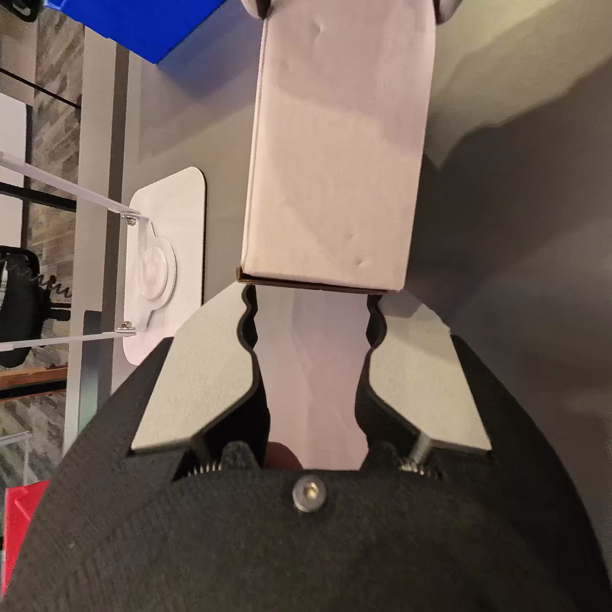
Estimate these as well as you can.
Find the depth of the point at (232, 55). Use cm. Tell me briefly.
Looking through the camera, the point at (232, 55) is about 27 centimetres away.

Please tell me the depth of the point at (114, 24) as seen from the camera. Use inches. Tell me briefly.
In this image, the depth of the point at (114, 24) is roughly 12 inches.

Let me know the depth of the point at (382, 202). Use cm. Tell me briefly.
The depth of the point at (382, 202) is 8 centimetres.

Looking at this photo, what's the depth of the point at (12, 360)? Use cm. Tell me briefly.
From the viewpoint of this photo, the point at (12, 360) is 141 centimetres away.

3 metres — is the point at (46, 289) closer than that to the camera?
Yes

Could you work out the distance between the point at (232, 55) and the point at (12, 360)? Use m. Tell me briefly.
Measured in 3D, the distance from the point at (232, 55) to the point at (12, 360) is 1.85 metres.

